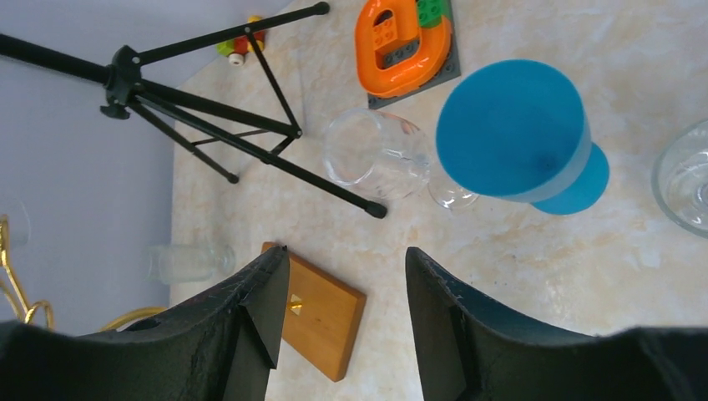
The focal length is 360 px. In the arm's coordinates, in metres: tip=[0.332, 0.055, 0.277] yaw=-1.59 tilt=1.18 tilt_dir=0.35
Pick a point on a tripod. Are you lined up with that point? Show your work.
Tripod: at (134, 93)
Where the gripper would land, going straight down: (528, 261)
Gap right in the image ≈ -0.292 m
Gap up in the image ≈ 0.167 m
Image right, in the arm's axes = (cos(yaw), sin(yaw)) = (cos(-1.59), sin(-1.59)) = (-0.019, -1.000)
Image up, in the arm's axes = (-sin(yaw), cos(yaw)) = (1.000, -0.019)
Move = gap right * image right + gap up * image up = -0.292 * (-0.019, -1.000) + 0.167 * (1.000, -0.019) = (0.173, 0.289) m
New position = tip + move = (0.332, 0.055) + (0.173, 0.289) = (0.505, 0.344) m
Distance to move = sqrt(0.173^2 + 0.289^2) = 0.337 m
Lined up (within 0.02 m)? 0.337 >= 0.02, so no
